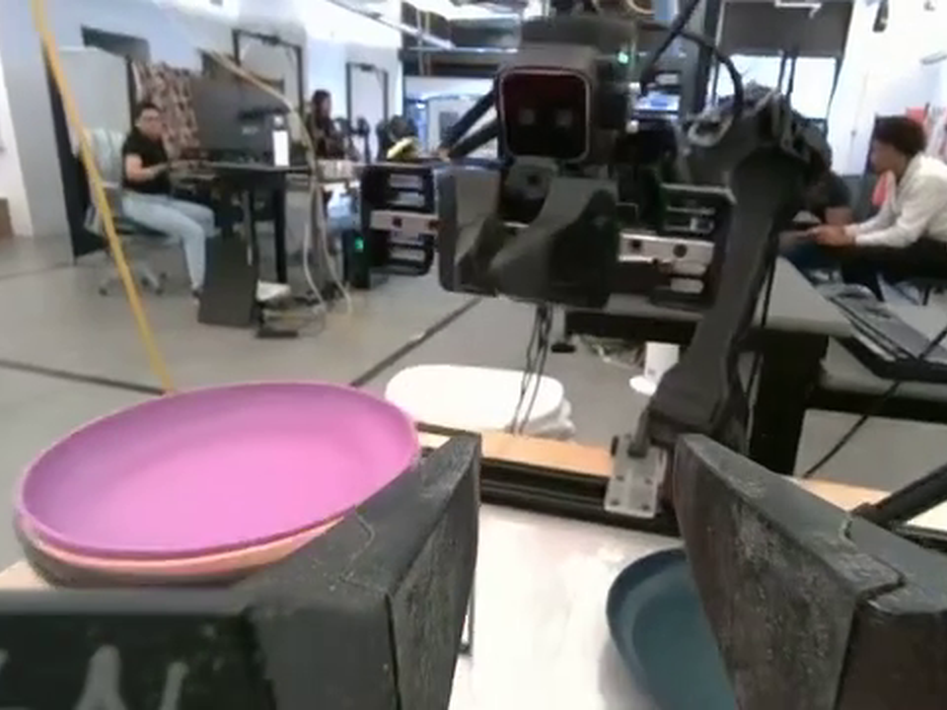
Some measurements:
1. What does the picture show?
A gripper's view of a work surface with plates on it, a black robot arm beyond, and people sitting at desks in a workshop-like room.
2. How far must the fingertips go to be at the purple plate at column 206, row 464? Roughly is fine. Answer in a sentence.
I'd put it at 33 centimeters.
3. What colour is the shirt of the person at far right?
The person at far right is wearing a white shirt.
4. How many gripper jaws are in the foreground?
Two jaws.
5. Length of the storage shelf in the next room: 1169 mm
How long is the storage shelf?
The storage shelf is 1169 mm long.
